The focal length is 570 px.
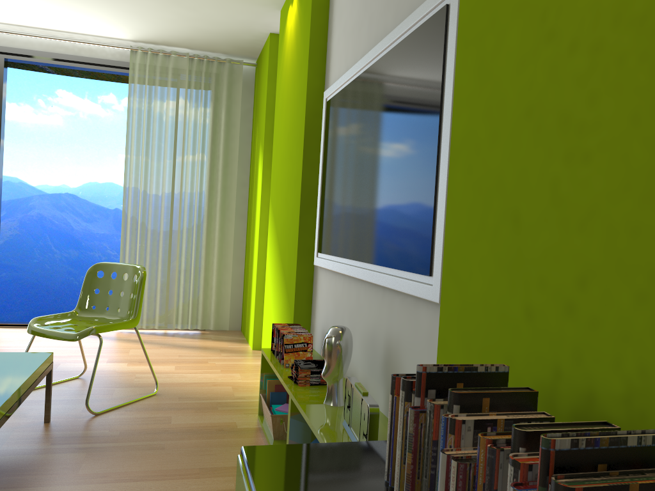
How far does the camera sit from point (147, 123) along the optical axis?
5.17m

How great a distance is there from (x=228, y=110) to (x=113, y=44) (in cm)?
118

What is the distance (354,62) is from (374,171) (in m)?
0.73

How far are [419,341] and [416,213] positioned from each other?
400 mm

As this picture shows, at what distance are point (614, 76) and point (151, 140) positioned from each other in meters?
4.85

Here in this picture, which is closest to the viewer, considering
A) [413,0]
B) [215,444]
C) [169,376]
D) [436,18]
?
[436,18]

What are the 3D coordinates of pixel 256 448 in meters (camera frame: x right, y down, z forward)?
(-0.14, 0.41, 1.15)

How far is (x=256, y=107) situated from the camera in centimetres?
528

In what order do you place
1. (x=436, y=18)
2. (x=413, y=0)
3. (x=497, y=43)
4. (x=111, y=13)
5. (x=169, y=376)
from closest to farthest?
(x=497, y=43)
(x=436, y=18)
(x=413, y=0)
(x=169, y=376)
(x=111, y=13)

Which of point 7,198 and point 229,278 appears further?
point 7,198

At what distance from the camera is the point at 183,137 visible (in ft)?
17.2

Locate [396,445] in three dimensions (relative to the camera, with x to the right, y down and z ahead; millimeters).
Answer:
(117, 338, 955)

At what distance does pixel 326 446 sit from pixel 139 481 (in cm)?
139

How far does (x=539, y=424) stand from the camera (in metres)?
0.71

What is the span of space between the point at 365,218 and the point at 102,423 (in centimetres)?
172

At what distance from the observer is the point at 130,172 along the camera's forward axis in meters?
5.19

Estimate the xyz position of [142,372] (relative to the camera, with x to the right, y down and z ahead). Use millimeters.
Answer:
(-1251, 860, 3844)

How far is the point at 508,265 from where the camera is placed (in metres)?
1.15

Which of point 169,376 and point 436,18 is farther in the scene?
point 169,376

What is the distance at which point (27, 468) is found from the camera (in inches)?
89.9

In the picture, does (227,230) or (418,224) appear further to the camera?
(227,230)

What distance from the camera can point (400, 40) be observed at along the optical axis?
2007mm

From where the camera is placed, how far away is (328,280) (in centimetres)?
289
